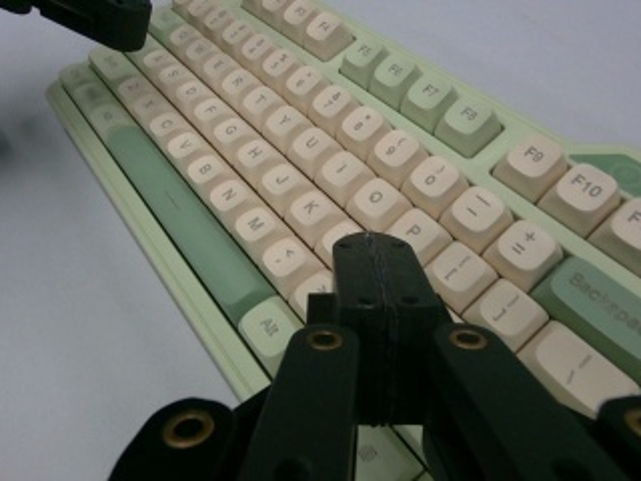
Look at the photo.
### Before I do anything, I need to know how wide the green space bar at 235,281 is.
1.7 centimetres

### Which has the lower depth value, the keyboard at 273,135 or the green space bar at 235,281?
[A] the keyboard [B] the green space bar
[B]

